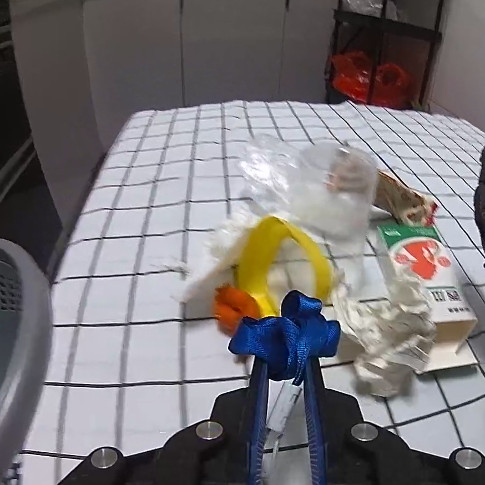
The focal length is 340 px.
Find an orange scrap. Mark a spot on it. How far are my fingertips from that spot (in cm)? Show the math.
Where the fingertips would meet: pixel (286, 368), depth ≈ 13.1 cm
Orange scrap: pixel (233, 306), depth ≈ 20.9 cm
Forward = object depth - fingertip depth = 20.9 - 13.1 = 7.8 cm
Right of the fingertips ≈ -3.3 cm
Down from the fingertips ≈ -1.9 cm
Straight-line distance = √(forward² + right² + down²) = √(7.8² + (-3.3)² + (-1.9)²) = 8.7 cm
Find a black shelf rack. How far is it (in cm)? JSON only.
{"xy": [389, 20], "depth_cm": 67.7}
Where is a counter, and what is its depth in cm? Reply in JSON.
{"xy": [197, 20], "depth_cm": 87.0}
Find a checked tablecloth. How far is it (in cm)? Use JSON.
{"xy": [153, 220], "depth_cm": 29.3}
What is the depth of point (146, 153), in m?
0.391
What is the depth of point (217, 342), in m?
0.211
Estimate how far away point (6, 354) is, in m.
0.296
